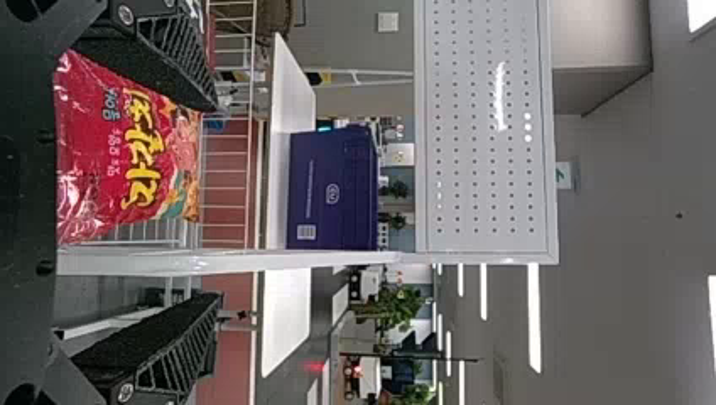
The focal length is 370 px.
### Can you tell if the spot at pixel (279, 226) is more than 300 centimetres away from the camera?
no

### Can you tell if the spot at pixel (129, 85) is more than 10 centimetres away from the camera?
yes

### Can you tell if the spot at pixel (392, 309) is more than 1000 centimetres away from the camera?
no

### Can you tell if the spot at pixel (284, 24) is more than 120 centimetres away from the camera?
yes

